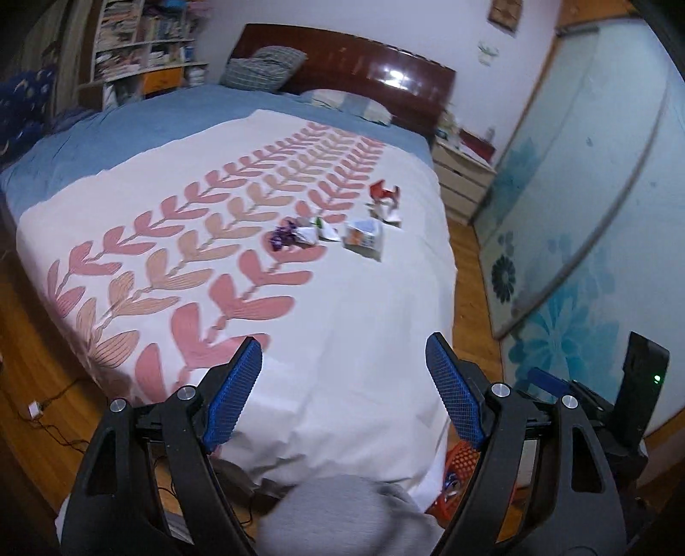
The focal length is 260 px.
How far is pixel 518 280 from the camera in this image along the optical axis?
3.636 feet

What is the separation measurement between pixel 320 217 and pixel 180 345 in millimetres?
343

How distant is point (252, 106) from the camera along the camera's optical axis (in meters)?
1.104

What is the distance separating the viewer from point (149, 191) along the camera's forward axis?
419mm

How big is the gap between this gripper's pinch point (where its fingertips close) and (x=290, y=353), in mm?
133

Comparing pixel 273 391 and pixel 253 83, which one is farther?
pixel 253 83

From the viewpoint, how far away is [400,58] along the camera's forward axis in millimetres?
1461

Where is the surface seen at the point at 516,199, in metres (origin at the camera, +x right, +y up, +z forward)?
(1.099, 0.487, 1.366)

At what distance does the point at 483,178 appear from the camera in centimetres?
163.0

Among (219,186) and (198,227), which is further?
(219,186)

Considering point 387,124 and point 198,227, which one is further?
point 387,124

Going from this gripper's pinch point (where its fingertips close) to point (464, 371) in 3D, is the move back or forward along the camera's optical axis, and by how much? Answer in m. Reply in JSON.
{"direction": "back", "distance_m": 0.046}

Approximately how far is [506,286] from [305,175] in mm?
1148

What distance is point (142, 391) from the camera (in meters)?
0.182

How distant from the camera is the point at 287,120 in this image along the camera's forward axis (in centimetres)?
98.1

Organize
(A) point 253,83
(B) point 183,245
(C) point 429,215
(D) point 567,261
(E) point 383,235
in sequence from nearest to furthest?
1. (B) point 183,245
2. (E) point 383,235
3. (C) point 429,215
4. (D) point 567,261
5. (A) point 253,83

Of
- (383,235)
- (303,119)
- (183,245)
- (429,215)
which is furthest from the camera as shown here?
(303,119)

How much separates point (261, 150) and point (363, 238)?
0.469 m

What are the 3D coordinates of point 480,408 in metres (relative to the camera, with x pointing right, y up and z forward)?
(0.043, -0.041, 0.068)

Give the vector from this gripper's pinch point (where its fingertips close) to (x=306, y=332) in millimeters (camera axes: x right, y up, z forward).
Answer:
(-37, -24, 143)

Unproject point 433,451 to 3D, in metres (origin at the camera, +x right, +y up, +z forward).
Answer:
(0.100, -0.191, 0.232)

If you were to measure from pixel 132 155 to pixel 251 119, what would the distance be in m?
0.542

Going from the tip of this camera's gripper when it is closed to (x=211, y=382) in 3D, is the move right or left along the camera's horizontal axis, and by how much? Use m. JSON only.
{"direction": "left", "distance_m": 0.045}

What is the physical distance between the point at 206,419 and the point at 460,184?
2017mm

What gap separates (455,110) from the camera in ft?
5.467

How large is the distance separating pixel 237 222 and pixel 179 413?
0.401 meters

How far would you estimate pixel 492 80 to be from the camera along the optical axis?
1403 millimetres
